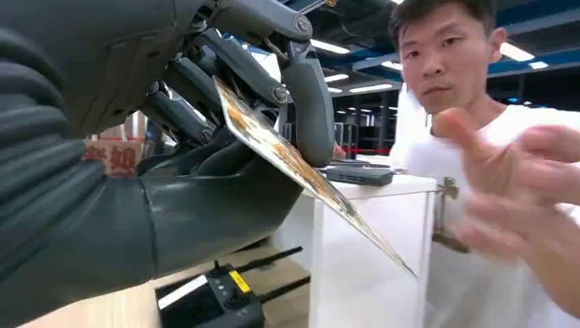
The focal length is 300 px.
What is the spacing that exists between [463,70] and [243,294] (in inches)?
19.89

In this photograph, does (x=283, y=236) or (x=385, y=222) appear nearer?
(x=385, y=222)

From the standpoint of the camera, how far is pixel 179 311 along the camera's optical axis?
0.441 m

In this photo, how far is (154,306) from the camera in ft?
1.725

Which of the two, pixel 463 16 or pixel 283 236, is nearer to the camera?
pixel 463 16

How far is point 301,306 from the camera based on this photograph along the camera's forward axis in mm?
499

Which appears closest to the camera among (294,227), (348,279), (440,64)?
(348,279)

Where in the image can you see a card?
(301, 167)

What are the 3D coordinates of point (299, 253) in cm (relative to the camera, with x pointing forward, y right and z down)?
(63.3, 0.6, 18.2)

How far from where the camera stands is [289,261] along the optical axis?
2.178ft

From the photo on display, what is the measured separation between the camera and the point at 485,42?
1.537ft

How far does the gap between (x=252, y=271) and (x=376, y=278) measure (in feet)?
1.083

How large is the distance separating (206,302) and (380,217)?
0.984 feet

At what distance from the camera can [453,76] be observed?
1.572ft

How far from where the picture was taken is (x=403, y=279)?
381 millimetres

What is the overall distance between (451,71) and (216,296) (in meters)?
0.526

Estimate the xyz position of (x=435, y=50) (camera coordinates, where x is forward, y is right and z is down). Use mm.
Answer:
(475, 224, -192)

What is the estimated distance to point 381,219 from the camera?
14.29 inches
